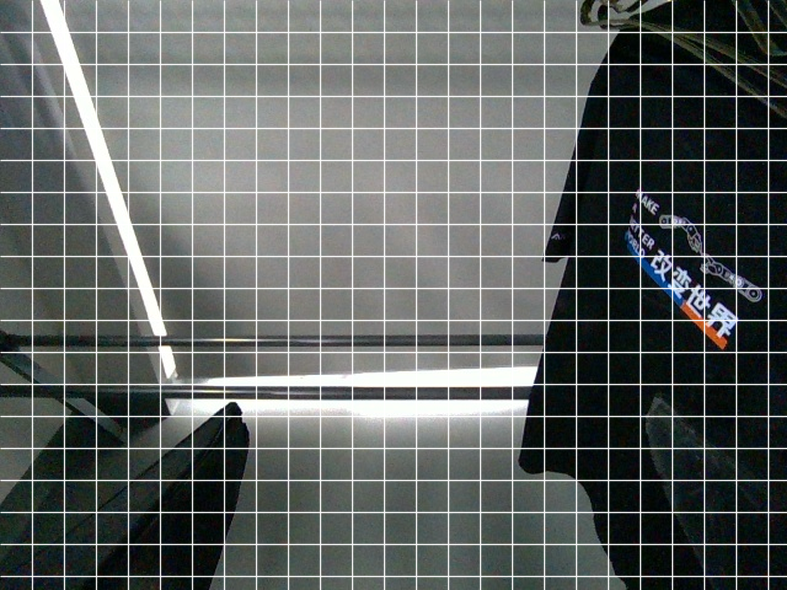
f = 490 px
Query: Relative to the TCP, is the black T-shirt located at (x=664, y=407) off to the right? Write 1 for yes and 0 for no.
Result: 1
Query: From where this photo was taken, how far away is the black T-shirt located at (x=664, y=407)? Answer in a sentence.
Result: The camera is separated from the black T-shirt located at (x=664, y=407) by 95 mm.
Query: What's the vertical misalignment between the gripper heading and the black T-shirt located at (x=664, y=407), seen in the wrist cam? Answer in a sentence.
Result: To bring the jaws onto the black T-shirt located at (x=664, y=407) vertically in the wrist view, the gripper should travel 4 mm up.
